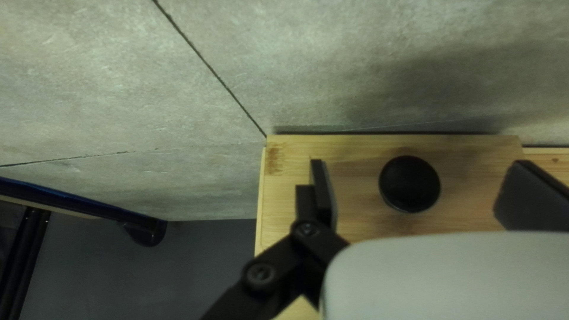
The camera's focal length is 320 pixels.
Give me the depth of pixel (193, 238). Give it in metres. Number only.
0.590

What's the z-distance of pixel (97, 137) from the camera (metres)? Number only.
0.238

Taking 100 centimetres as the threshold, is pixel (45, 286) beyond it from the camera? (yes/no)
no

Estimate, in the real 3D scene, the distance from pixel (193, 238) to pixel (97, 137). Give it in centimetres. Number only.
39.0

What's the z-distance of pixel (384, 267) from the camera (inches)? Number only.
2.9

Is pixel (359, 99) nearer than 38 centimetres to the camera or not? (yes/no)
yes

